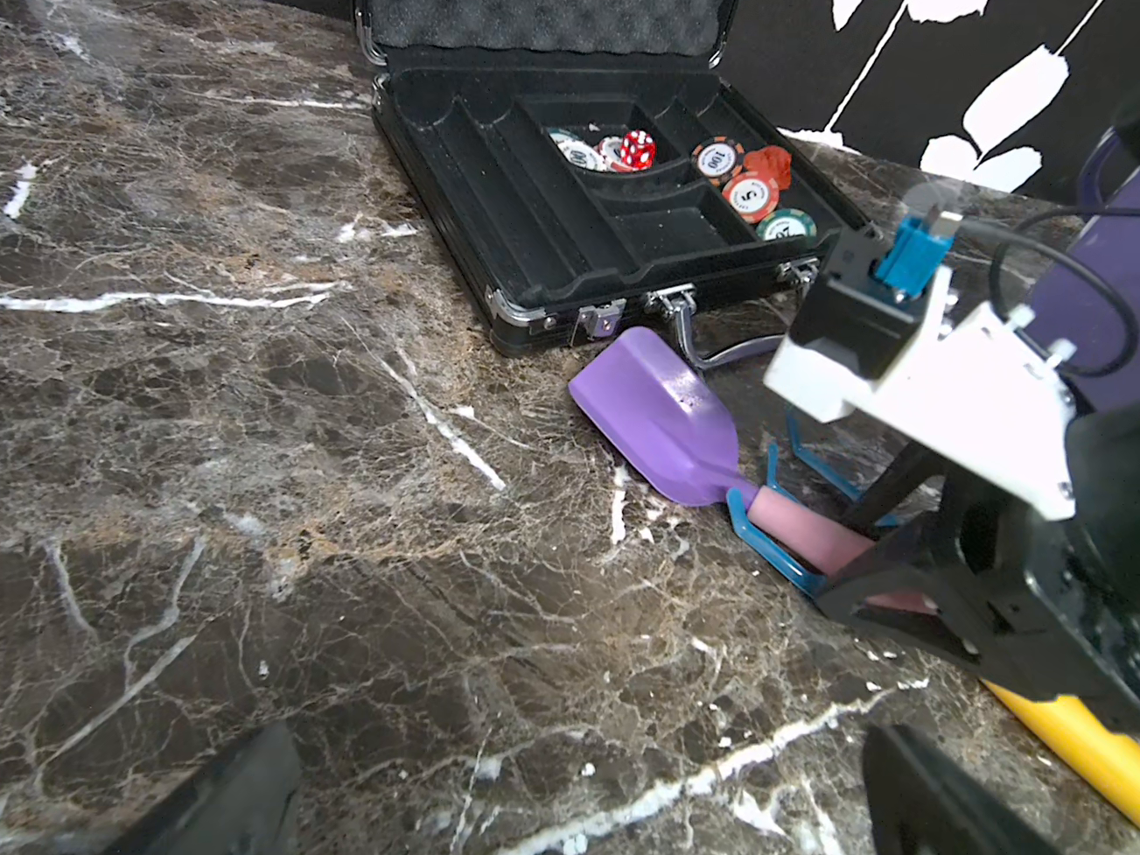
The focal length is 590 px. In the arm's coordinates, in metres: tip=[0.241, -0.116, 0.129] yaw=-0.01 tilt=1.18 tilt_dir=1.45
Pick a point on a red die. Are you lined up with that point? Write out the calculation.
Red die: pixel (636, 150)
Where the gripper would land if lowered straight down: (476, 840)
Gap right in the picture ≈ 0.065 m
Gap up in the picture ≈ 0.370 m
Picture right, in the arm's axes = (cos(yaw), sin(yaw)) = (cos(-0.01), sin(-0.01)) = (1.000, -0.010)
Picture up, in the arm's axes = (-sin(yaw), cos(yaw)) = (0.010, 1.000)
Move = gap right × picture right + gap up × picture up = 0.065 × (1.000, -0.010) + 0.370 × (0.010, 1.000) = (0.069, 0.369) m
New position = tip + move = (0.241, -0.116) + (0.069, 0.369) = (0.310, 0.253) m
Distance to move = √(0.069² + 0.369²) = 0.375 m
Lined up (within 0.02 m)? 0.375 ≥ 0.02, so no
